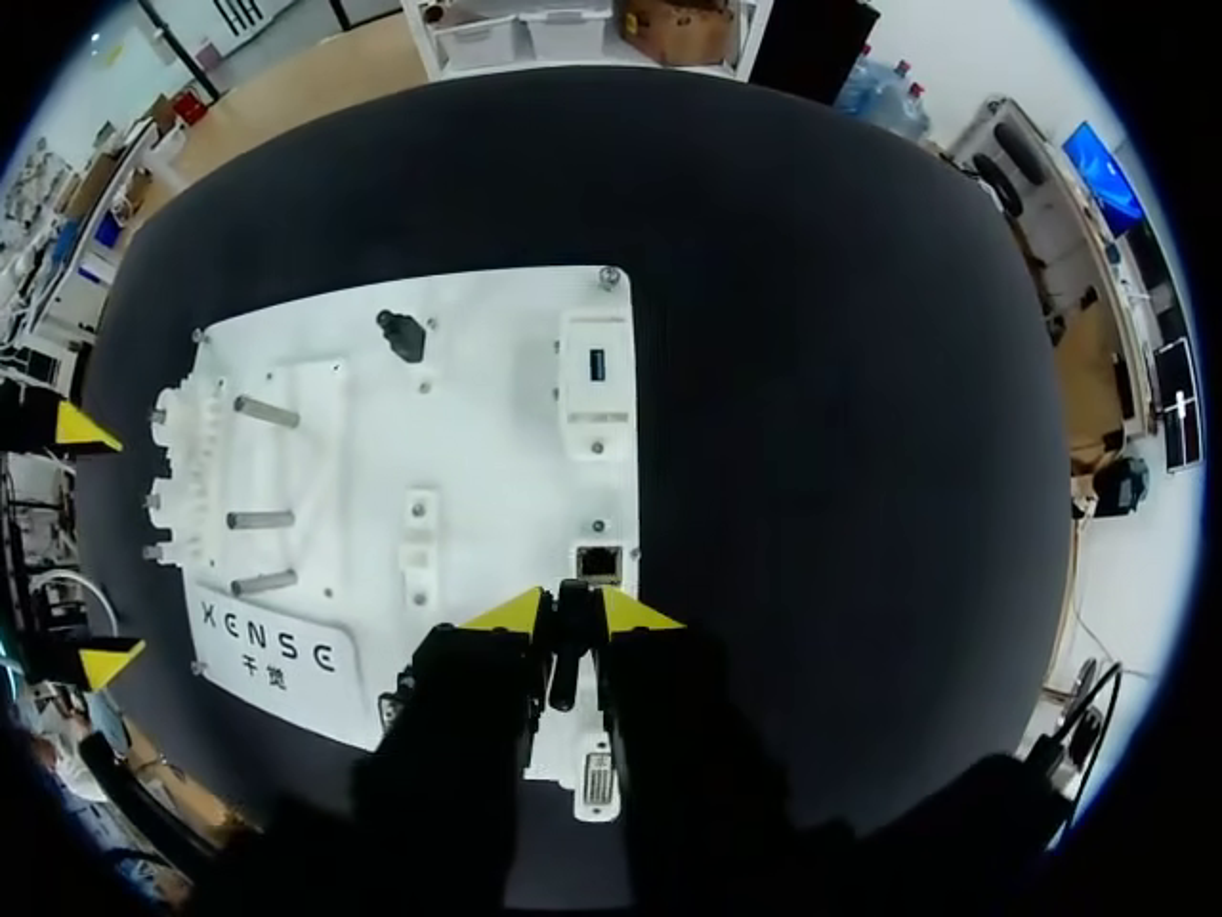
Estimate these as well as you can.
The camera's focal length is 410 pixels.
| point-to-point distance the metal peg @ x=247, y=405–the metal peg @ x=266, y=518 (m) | 0.052 |
